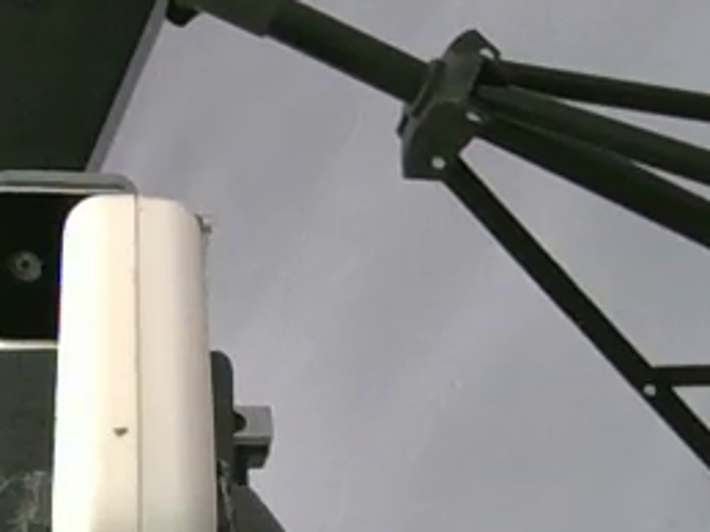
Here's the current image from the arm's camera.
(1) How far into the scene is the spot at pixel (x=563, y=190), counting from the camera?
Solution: 0.793 metres.
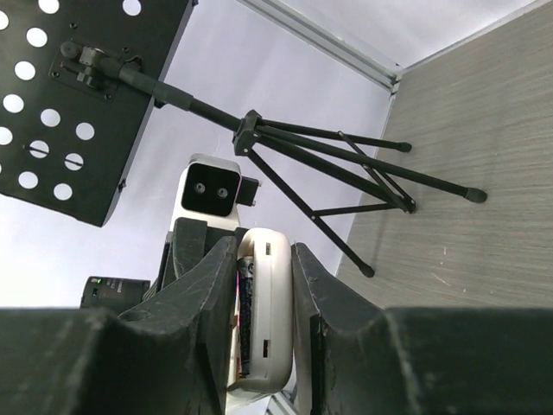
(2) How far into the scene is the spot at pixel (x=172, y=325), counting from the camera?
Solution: 0.067 metres.
